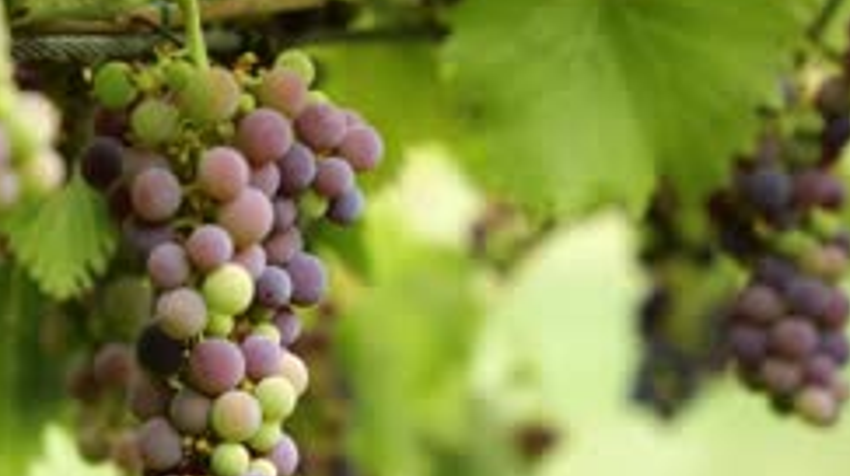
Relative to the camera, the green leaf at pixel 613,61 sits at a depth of 1229 mm.
